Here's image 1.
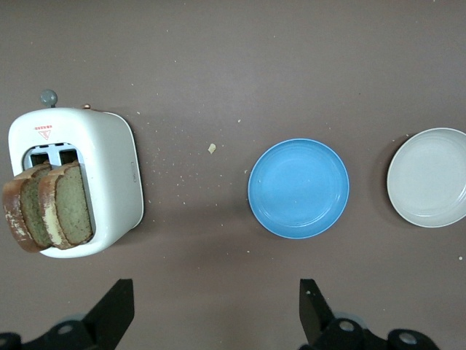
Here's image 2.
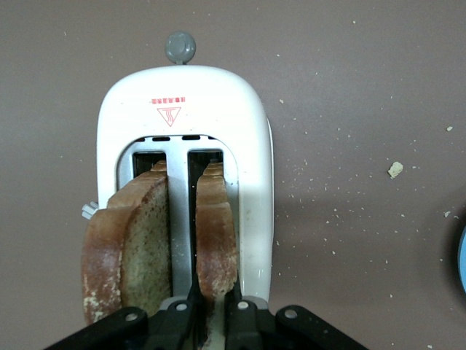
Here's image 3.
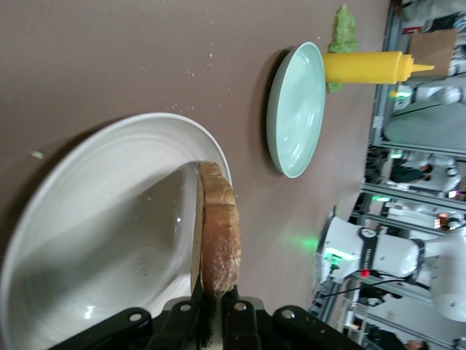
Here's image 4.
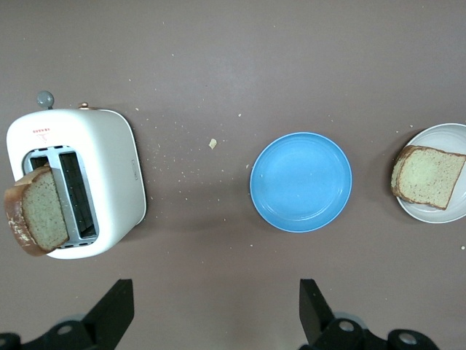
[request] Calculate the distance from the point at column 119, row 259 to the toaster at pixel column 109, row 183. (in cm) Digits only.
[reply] 25.1
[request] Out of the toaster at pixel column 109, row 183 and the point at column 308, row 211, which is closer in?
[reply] toaster at pixel column 109, row 183
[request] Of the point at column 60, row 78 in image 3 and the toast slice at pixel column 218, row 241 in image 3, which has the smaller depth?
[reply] toast slice at pixel column 218, row 241 in image 3
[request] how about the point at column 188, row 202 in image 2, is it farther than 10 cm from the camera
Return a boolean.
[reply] True
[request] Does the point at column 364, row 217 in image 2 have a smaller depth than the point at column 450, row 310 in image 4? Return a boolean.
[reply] True
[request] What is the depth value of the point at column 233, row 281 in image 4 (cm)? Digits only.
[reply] 60.8
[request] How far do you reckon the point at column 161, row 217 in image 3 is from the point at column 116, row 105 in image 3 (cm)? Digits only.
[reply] 9.9
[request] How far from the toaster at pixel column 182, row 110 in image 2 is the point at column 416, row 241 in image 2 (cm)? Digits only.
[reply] 31.9
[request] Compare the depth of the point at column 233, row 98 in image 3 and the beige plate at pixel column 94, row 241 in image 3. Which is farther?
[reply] point at column 233, row 98 in image 3
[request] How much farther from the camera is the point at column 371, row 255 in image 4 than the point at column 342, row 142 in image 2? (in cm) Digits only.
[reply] 26.2
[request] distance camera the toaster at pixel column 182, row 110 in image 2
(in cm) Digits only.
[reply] 19.4
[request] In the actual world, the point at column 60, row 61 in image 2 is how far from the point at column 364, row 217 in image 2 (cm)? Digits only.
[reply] 44.0
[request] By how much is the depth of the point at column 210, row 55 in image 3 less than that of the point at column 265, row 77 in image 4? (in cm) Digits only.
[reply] 26.5
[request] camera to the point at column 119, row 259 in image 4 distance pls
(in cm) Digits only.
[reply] 59.6
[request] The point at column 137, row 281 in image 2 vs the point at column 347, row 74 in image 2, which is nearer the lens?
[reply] point at column 137, row 281 in image 2
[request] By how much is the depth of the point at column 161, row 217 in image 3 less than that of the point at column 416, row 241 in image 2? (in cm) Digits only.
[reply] 9.7
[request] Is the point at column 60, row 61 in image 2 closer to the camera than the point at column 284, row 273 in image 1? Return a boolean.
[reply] True
